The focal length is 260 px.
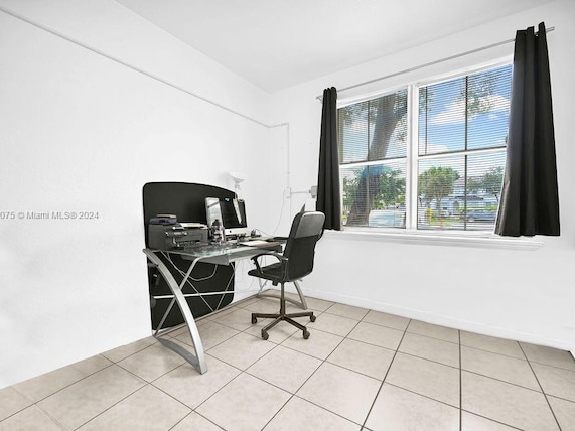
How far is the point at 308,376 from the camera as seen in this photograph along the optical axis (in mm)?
1802

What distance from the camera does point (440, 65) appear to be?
2548 mm

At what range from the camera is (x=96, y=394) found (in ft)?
5.35

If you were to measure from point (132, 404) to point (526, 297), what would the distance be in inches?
121

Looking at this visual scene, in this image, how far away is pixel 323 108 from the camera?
312 cm

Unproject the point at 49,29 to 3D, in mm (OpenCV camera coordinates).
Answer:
(-1634, -1279, 1785)

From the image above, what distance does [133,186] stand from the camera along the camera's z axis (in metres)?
2.25

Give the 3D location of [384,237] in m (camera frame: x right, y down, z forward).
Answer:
(1.07, 0.24, 2.85)

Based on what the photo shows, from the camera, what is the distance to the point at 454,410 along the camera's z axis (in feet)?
4.86

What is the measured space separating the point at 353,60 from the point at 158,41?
205 cm

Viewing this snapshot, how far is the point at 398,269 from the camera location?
9.17ft

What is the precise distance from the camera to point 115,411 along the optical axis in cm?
149

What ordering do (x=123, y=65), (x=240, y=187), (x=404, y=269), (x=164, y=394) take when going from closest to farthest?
(x=164, y=394)
(x=123, y=65)
(x=404, y=269)
(x=240, y=187)

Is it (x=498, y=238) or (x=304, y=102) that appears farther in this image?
(x=304, y=102)

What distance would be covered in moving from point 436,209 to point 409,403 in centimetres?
181

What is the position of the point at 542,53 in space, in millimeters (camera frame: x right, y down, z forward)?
(1999, -1268, 2008)

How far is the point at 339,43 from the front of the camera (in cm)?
265

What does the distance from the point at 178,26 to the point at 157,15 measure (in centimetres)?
19

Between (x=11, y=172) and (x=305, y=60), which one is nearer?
(x=11, y=172)

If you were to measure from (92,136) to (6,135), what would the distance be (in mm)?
460

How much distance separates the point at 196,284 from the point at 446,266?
2.58 metres

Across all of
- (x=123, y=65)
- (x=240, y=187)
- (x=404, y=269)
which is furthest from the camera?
(x=240, y=187)
